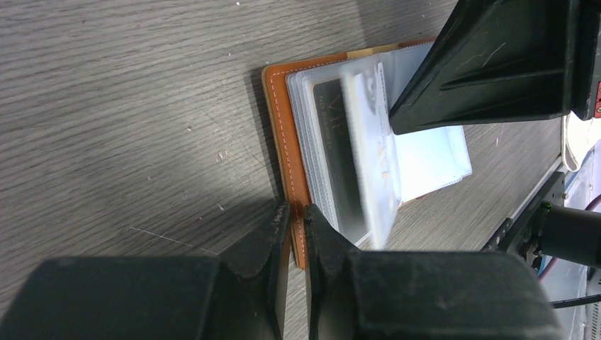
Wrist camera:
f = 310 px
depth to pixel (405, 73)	7 in
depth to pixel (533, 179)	15 in
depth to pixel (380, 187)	7 in
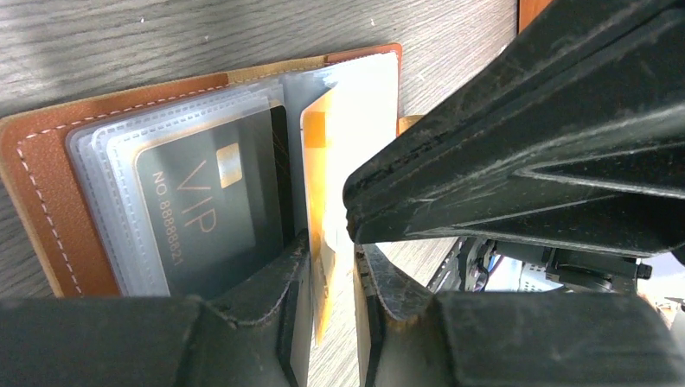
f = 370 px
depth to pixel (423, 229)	3 in
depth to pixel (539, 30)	3 in
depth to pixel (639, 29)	2 in
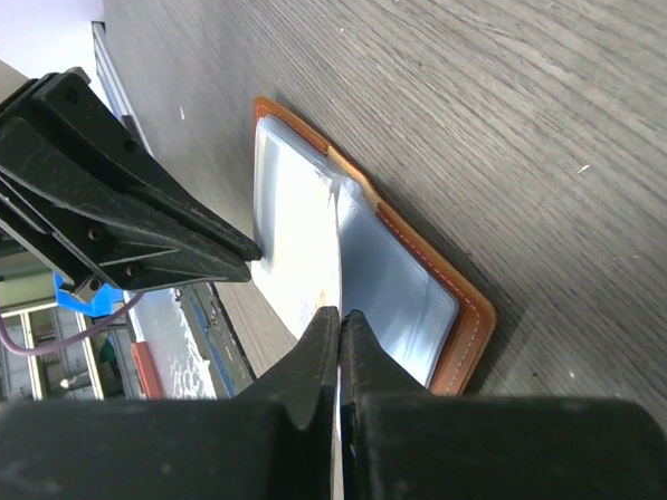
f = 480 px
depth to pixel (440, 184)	6 in
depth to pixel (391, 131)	6 in
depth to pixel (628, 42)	4 in
